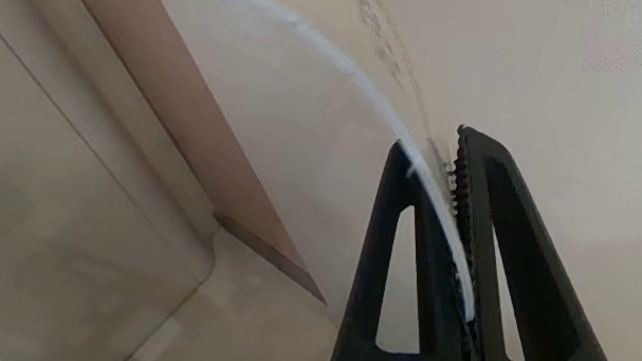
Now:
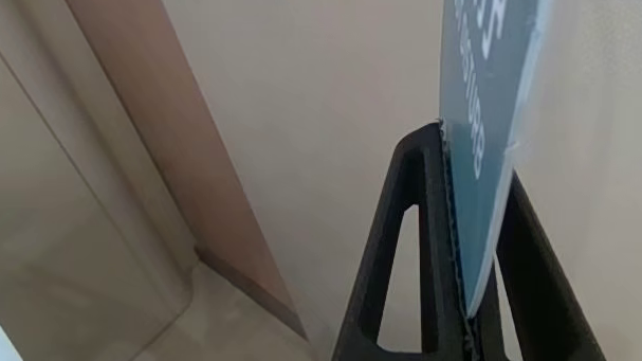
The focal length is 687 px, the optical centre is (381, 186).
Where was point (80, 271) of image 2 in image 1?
[101, 245]
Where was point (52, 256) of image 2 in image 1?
[71, 232]
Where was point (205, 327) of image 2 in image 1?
[228, 294]
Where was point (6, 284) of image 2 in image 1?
[28, 261]
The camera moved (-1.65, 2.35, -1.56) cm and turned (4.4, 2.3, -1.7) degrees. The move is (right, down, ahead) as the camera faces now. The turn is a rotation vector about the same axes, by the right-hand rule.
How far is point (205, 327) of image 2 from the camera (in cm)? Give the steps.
In image 1: (228, 294)
Lens distortion: small
Corrected for the turn = (228, 294) rotated by (-4.4, -2.3, 1.7) degrees = (192, 345)
Disparity in y = 345 - 327 = 18 px
Pixels from centre = 345 - 186 = 159 px
Depth = (focal length * move down - pixels from centre * move ahead) / disparity = (687 * 2.35 - 159 * (-1.56)) / 18 = (1614.45 - (-248.04)) / 18 = 1862.49 / 18 = 103.5 cm
